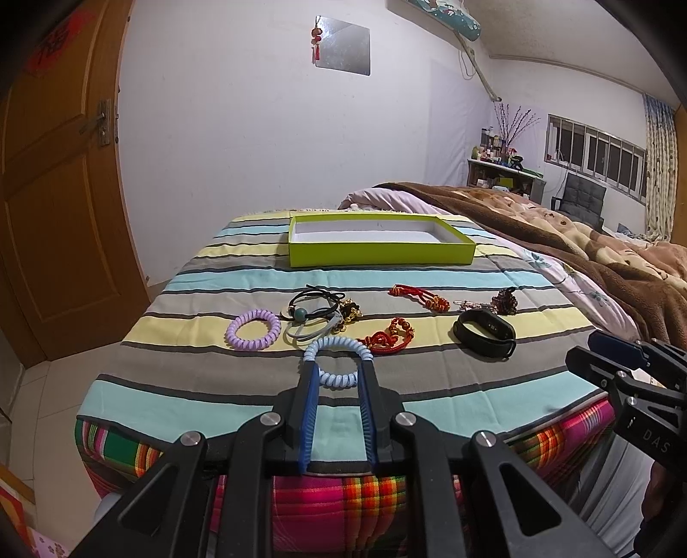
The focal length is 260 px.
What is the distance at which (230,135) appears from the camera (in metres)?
1.053

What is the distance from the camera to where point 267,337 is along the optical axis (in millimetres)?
225

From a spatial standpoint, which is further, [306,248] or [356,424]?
[306,248]

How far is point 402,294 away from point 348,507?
0.233 meters

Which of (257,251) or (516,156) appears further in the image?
(516,156)

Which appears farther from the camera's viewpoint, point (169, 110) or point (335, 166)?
point (335, 166)

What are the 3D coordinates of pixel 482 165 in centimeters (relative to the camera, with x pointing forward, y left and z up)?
(213.8, -143.4, 135.2)

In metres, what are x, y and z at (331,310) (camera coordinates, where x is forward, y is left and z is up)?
(0.255, 0.009, -0.011)

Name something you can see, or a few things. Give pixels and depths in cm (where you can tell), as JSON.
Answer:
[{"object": "black hair ties", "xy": [316, 303]}, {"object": "red knotted bracelet", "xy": [389, 337]}, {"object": "purple coil band", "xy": [253, 329]}, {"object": "green box", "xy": [382, 245], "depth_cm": 34.4}, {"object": "light blue coil band", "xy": [337, 361]}]

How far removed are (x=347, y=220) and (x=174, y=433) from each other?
430 mm

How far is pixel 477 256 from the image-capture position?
41.0cm

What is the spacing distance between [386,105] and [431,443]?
6.324 ft

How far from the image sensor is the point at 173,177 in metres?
0.998

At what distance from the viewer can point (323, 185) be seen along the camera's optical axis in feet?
4.869

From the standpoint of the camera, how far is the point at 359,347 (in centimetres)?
21.5

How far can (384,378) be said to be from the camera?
0.195m

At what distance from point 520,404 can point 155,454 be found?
0.272 m

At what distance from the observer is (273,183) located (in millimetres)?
1319
